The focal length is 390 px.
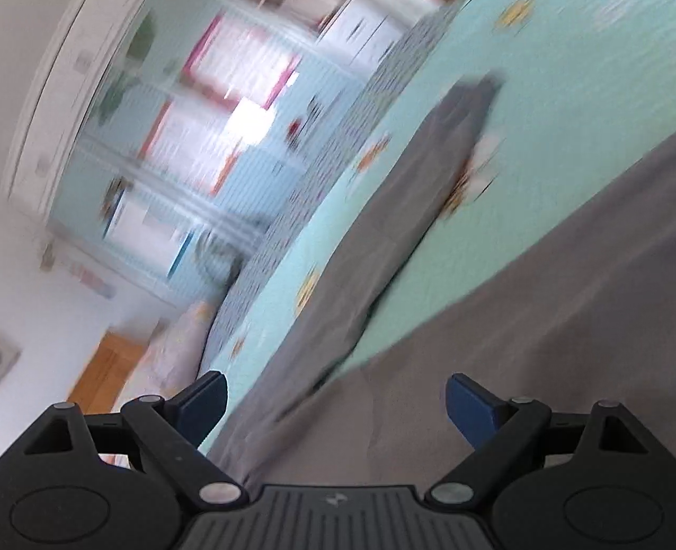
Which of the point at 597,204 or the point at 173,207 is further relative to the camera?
the point at 173,207

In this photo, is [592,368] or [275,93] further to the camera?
[275,93]

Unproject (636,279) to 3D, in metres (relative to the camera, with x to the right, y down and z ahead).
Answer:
(0.139, 0.001, 0.146)

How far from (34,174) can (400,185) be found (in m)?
3.168

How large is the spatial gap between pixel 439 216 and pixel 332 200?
510mm

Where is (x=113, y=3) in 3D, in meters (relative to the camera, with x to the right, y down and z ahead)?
(-1.517, -1.846, 1.881)

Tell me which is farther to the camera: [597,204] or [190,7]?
[190,7]

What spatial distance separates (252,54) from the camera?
2.190m

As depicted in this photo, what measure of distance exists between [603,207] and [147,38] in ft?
9.216

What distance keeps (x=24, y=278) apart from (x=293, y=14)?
2651mm

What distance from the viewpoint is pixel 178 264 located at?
2.813m

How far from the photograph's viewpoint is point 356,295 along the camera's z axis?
42.9 cm

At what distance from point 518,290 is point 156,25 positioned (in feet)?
9.103

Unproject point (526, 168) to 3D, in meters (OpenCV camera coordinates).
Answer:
(0.156, -0.089, 0.295)

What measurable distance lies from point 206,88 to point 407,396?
2554 millimetres

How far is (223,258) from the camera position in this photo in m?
2.820

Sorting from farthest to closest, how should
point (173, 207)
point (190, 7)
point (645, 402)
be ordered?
1. point (173, 207)
2. point (190, 7)
3. point (645, 402)

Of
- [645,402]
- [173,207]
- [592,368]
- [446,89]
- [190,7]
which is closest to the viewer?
[645,402]

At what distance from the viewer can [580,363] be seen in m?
0.162

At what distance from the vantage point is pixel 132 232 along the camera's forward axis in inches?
105.13

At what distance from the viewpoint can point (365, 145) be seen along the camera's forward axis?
87.4cm

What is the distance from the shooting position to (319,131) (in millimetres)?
2454

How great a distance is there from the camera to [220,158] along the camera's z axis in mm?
2503
